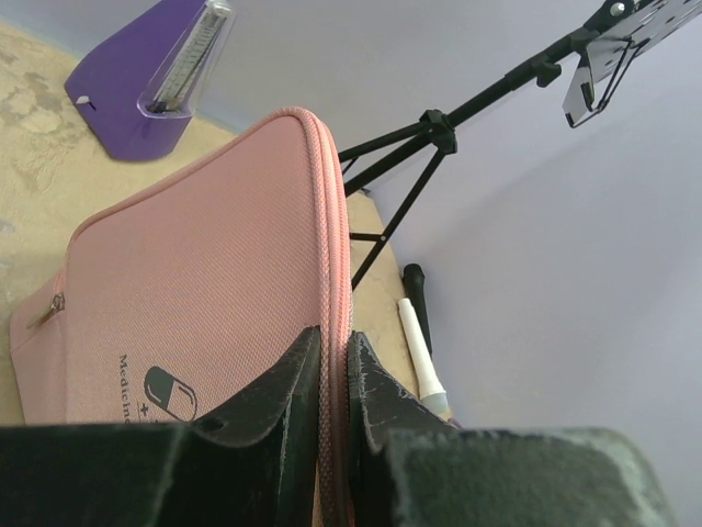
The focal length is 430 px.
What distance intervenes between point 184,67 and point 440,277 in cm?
65.7

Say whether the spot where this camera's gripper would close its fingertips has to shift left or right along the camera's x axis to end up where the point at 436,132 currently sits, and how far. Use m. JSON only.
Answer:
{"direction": "right", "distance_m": 0.103}

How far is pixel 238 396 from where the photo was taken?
88mm

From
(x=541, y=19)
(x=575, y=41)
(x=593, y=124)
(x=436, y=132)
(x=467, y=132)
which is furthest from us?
(x=467, y=132)

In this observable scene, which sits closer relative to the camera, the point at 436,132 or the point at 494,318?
the point at 436,132

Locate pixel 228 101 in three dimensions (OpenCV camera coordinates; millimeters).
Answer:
(-207, -265, 681)

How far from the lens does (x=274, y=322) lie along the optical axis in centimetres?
15.8

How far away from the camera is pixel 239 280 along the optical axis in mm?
174

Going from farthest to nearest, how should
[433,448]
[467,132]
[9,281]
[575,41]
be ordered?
1. [467,132]
2. [575,41]
3. [9,281]
4. [433,448]

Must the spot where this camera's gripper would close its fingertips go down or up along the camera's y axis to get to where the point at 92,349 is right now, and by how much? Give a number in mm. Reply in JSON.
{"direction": "down", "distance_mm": 20}

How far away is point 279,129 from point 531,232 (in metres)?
0.76

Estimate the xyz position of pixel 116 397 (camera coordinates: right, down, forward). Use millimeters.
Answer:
(-118, 64, 207)

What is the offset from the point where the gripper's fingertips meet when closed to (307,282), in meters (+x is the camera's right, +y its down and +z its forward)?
(-0.010, -0.019, 0.004)

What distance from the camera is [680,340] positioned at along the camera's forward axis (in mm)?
687

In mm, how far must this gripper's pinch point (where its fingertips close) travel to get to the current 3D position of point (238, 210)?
77

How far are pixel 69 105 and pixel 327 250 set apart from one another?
0.47m

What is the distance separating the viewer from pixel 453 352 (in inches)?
35.55

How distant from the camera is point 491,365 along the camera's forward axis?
0.86 metres

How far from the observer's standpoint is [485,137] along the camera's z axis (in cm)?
92.4

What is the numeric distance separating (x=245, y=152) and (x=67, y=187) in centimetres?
32.0

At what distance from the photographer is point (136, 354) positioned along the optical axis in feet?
0.67

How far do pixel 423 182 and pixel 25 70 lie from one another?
1.513 feet

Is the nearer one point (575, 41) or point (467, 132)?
point (575, 41)

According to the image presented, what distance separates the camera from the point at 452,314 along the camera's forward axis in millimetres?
917

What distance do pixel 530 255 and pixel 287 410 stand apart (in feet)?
2.76

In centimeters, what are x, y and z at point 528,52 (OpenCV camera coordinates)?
(31.9, -40.3, 79.5)

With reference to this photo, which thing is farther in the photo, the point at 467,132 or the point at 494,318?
the point at 467,132
